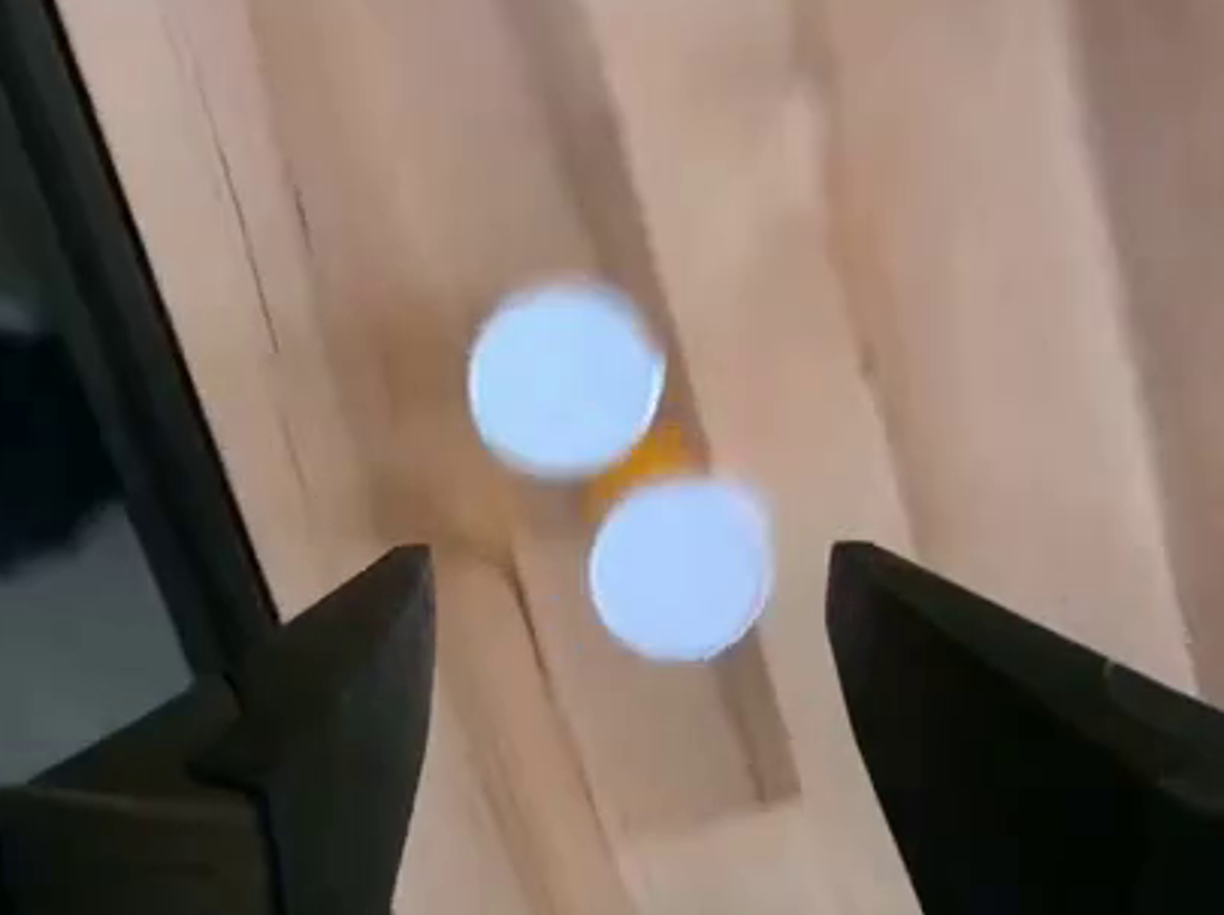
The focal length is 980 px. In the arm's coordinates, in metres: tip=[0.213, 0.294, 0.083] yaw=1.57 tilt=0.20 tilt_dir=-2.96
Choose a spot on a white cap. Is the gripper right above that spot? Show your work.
White cap: at (678, 560)
Going straight down, the gripper lands at: (636, 518)
Gap right in the picture ≈ 0.006 m
Gap up in the picture ≈ -0.006 m
Picture right, in the arm's axes = (cos(yaw), sin(yaw)) = (cos(1.57), sin(1.57)) = (0.001, 1.000)
Picture up, in the arm's axes = (-sin(yaw), cos(yaw)) = (-1.000, 0.001)
Move = gap right * picture right + gap up * picture up = 0.006 * (0.001, 1.000) + (-0.006) * (-1.000, 0.001) = (0.006, 0.006) m
New position = tip + move = (0.213, 0.294) + (0.006, 0.006) = (0.219, 0.300) m
Distance to move = sqrt(0.006^2 + 0.006^2) = 0.008 m
Lined up (within 0.02 m)? 0.008 < 0.02, so yes
